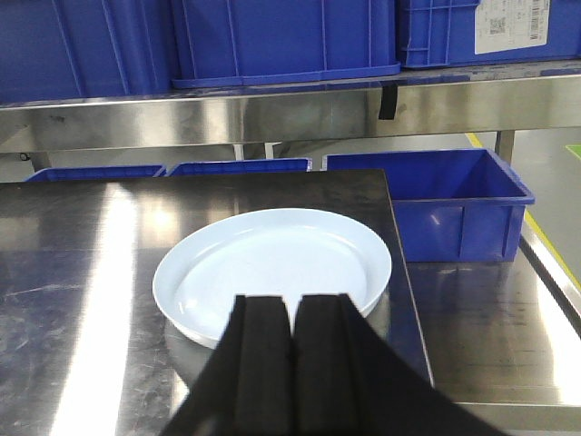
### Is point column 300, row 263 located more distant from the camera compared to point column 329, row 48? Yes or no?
No

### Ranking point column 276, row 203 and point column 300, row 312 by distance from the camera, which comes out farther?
point column 276, row 203

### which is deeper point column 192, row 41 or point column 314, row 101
point column 192, row 41

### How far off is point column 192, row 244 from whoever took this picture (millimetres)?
405

